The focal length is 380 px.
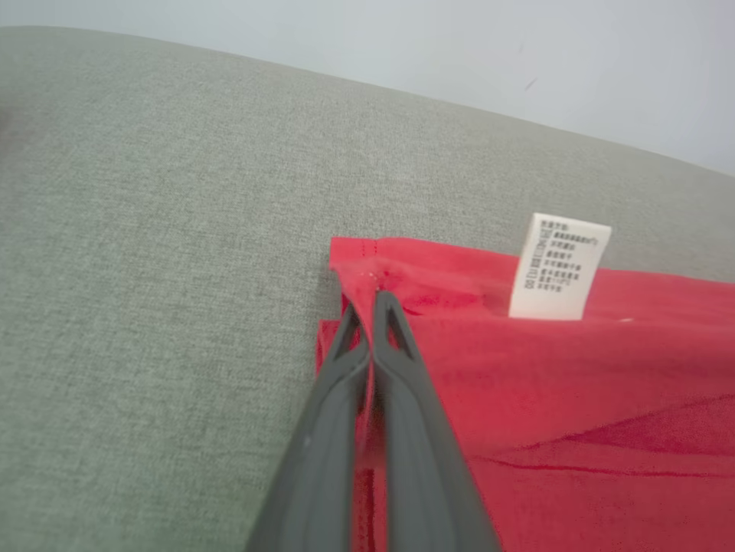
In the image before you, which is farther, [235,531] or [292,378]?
[292,378]

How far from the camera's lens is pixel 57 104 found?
204 mm

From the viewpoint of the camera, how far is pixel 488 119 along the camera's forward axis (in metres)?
0.345

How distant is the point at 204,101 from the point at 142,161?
7.7cm

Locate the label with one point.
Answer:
(560, 267)

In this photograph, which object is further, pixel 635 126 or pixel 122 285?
pixel 635 126

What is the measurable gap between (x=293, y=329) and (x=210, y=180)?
94 millimetres

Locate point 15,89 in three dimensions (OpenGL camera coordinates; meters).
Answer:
(-0.208, 0.111, -0.209)

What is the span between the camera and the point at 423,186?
22.2 cm

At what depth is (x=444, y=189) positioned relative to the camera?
0.224 meters

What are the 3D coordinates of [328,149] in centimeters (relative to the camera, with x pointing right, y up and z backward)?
(-2.4, 7.7, -22.8)

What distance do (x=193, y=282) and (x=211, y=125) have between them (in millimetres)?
120

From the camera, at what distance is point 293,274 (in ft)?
0.515

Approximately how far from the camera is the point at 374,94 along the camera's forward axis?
1.062 feet

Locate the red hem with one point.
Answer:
[367,265]

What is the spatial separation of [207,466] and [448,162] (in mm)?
222

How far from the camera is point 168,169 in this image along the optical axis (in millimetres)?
184

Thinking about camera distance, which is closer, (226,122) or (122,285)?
(122,285)

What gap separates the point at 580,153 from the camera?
1.080ft
